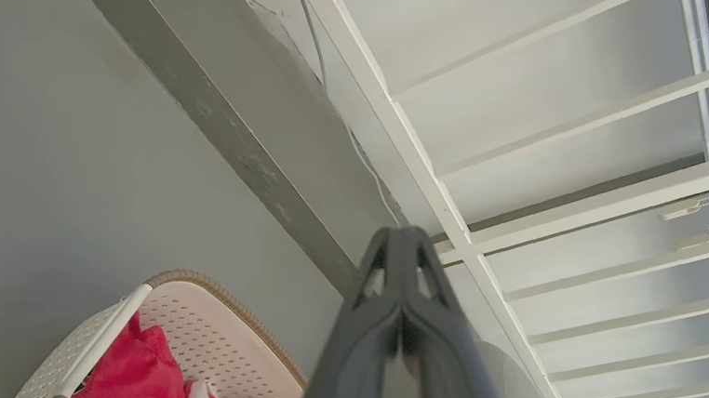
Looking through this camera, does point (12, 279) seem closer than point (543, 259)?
Yes

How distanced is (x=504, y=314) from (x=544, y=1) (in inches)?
28.28

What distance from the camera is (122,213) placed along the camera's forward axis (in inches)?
23.14

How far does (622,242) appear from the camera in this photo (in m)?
1.133

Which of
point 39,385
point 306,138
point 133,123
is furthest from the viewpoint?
point 306,138

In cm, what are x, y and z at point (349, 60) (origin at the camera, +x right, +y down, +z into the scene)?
(-0.8, -23.7, 79.2)

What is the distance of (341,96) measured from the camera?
1.061 meters

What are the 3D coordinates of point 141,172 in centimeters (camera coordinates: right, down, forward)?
(-28.8, -3.6, 63.4)

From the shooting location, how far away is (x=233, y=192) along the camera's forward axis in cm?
77.6

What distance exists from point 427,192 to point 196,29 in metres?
0.505

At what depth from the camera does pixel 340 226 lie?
897 mm

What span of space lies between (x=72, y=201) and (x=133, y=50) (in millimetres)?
268

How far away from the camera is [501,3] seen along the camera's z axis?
0.933 meters

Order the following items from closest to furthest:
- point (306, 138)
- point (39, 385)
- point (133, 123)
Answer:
point (39, 385) < point (133, 123) < point (306, 138)

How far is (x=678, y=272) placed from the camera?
1.052 meters

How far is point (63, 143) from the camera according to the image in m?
0.553

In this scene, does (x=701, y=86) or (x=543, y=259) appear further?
(x=543, y=259)

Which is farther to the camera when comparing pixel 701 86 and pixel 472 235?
pixel 472 235

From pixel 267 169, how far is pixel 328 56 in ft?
1.168

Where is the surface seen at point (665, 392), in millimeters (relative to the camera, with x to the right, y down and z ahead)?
(900, 562, 1221)

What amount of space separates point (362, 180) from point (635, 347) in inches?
35.45

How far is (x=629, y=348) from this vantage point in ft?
3.941

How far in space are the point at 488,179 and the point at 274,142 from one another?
609 millimetres
